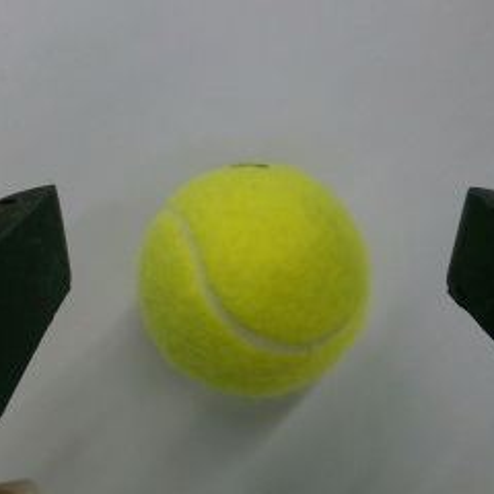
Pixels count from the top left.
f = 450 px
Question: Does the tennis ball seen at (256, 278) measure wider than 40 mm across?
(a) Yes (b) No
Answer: (a)

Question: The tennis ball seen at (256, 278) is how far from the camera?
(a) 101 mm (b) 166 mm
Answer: (a)

